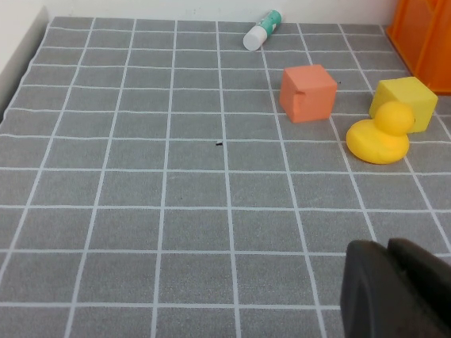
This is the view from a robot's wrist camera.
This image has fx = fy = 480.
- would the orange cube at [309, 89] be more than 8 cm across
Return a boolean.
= False
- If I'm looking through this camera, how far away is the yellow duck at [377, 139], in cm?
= 38.2
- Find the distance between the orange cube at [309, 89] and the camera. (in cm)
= 40.7
